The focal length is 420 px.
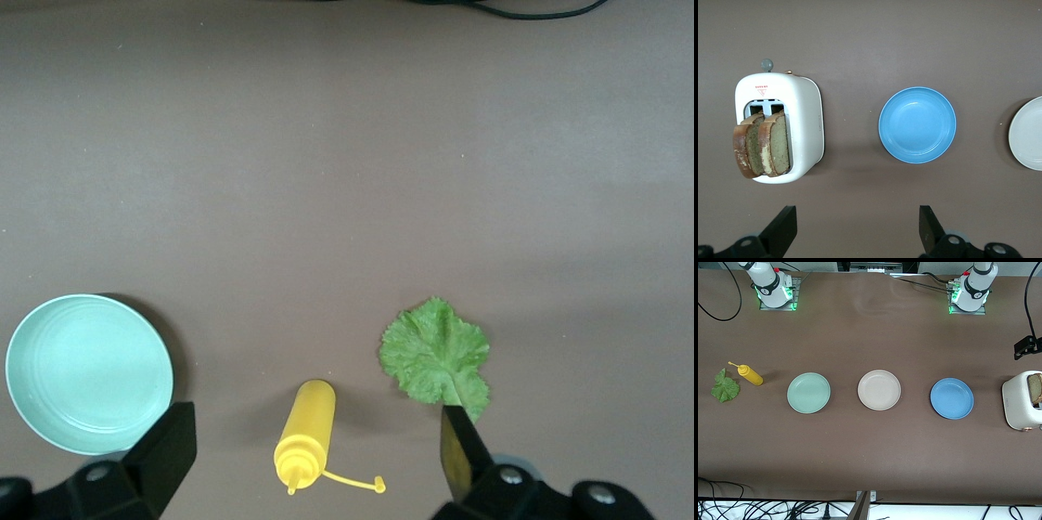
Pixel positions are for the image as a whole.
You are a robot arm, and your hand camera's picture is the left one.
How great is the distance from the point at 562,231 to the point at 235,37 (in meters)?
0.43

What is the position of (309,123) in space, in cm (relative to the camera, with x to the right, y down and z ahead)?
(-4.5, -15.6, 47.4)

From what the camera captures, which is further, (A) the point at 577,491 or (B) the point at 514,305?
(B) the point at 514,305

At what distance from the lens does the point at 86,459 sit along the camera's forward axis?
1.744 feet

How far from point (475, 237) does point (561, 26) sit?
0.25 metres

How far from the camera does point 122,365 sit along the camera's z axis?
509mm

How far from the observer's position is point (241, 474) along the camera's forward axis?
1.730 ft

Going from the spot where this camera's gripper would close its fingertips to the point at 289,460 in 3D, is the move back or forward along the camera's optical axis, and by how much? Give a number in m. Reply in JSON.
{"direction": "forward", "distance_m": 0.200}

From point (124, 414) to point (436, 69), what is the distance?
0.55 m

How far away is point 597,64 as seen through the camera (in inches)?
18.03

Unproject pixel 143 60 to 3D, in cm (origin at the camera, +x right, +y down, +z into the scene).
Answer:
(-23.3, -22.9, 47.1)

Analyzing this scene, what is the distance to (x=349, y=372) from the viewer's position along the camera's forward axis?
507 millimetres

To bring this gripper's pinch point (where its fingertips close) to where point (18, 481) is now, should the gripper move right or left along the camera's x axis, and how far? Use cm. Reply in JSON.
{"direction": "left", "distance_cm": 7.0}

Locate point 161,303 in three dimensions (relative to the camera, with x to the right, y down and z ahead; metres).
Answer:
(-0.226, 0.049, 0.503)

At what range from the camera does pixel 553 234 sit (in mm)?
481

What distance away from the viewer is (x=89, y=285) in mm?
504

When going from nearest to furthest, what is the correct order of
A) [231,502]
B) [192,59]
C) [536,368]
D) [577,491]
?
[577,491]
[192,59]
[536,368]
[231,502]

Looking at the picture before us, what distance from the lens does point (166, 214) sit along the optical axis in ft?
1.61

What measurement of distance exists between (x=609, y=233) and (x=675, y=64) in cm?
19.4

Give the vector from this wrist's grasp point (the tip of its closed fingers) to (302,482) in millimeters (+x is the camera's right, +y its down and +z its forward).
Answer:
(-31, 132, 198)

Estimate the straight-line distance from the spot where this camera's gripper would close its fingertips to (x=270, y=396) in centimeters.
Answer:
37.5

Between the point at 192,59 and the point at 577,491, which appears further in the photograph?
the point at 192,59

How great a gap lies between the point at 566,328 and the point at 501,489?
1.484 ft

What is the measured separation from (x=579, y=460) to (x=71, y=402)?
63.2 centimetres

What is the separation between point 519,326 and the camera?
494 mm

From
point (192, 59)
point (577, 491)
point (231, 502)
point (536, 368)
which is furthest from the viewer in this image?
point (231, 502)

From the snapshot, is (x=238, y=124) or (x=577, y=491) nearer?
(x=577, y=491)
